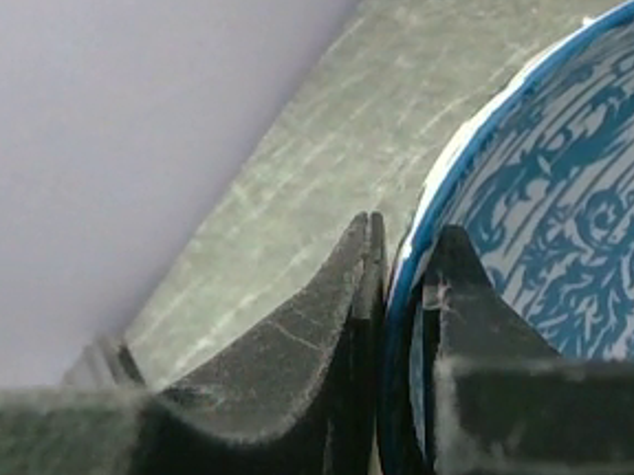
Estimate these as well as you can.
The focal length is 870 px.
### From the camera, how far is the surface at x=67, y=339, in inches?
35.4 inches

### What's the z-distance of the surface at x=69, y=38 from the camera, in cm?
79.7 centimetres

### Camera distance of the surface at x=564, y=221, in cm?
17.0 centimetres

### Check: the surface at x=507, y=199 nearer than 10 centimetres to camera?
Nope

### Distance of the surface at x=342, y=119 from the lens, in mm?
770 millimetres

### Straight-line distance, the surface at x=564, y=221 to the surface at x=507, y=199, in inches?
0.6 inches

